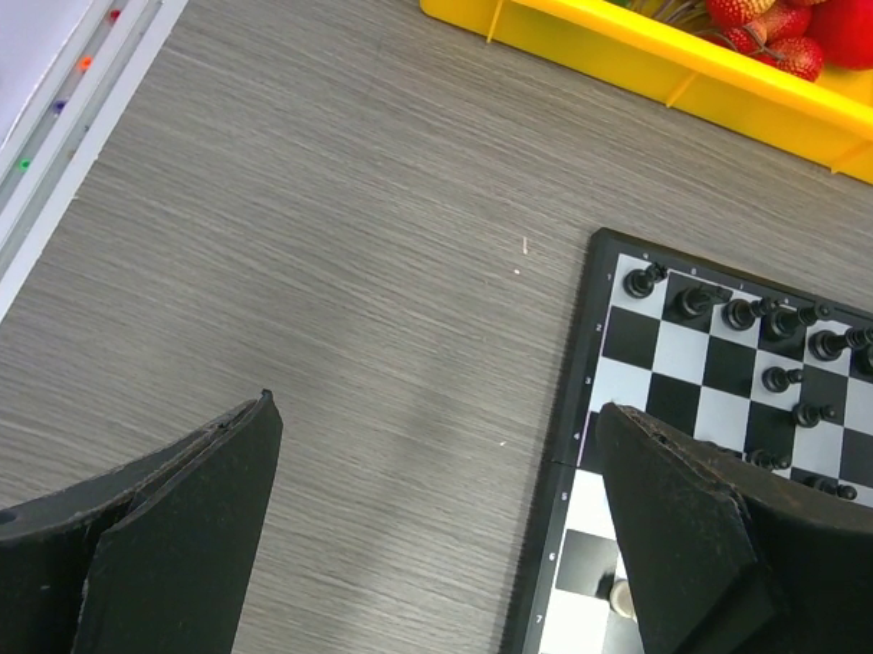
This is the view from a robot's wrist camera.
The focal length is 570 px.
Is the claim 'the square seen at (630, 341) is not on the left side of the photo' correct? Yes
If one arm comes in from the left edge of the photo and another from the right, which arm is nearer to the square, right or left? Right
